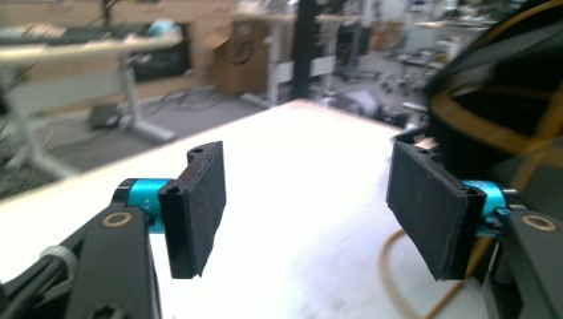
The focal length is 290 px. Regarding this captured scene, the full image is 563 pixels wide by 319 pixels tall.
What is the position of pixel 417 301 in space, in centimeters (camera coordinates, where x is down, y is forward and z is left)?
(13.2, 26.7, -12.7)

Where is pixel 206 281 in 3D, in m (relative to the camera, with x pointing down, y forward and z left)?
(0.114, 0.271, 0.071)

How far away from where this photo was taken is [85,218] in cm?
32.8

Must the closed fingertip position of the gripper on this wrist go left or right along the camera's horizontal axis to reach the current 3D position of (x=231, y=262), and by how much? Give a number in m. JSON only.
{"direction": "left", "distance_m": 0.060}

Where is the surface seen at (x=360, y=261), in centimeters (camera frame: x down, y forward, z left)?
(10.7, 30.5, -8.4)

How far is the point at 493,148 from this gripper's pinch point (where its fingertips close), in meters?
0.159

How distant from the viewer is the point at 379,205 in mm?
392

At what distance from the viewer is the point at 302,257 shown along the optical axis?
11.98 inches

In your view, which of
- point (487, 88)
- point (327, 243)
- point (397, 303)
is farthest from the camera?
point (327, 243)

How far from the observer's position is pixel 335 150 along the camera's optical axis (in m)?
0.533

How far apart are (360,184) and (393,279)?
0.563 ft

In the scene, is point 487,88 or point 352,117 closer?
point 487,88

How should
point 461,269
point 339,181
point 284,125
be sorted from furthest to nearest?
point 284,125 → point 339,181 → point 461,269

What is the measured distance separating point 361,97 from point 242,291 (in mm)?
1991

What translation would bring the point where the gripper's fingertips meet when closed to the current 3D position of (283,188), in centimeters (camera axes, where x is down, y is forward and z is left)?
(3.3, 30.1, 0.7)

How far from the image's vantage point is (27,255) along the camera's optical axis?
0.918 ft

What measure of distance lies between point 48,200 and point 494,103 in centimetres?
46.4

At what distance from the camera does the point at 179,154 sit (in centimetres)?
47.2

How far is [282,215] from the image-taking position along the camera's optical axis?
0.360m

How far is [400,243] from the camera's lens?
330 millimetres

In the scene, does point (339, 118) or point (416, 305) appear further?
point (339, 118)

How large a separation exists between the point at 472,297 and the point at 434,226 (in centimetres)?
25.9

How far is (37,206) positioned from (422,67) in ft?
12.868

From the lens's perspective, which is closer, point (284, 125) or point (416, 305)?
point (416, 305)

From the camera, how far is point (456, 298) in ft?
0.885

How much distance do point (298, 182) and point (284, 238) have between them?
118mm

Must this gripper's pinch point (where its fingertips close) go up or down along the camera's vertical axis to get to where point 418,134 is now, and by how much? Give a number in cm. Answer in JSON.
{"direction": "up", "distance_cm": 4.8}
